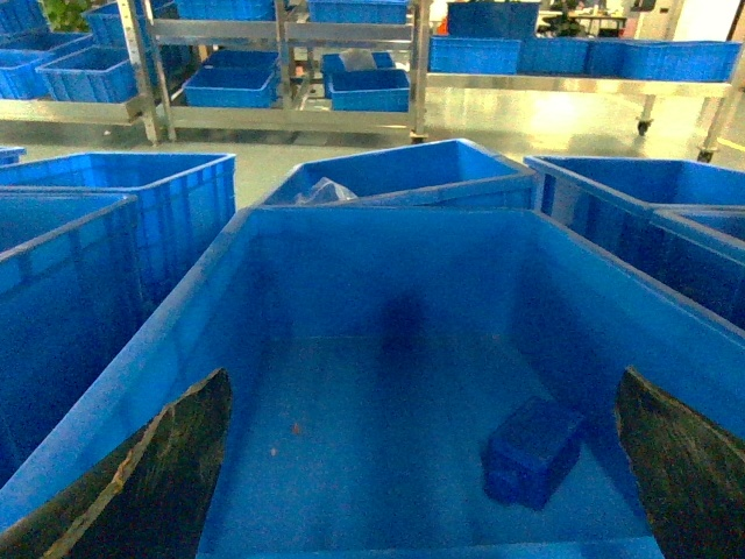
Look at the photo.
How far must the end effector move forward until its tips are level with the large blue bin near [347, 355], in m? 0.343
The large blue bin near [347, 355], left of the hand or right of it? left
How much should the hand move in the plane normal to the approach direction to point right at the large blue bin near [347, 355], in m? left 0.046, then down 0.265
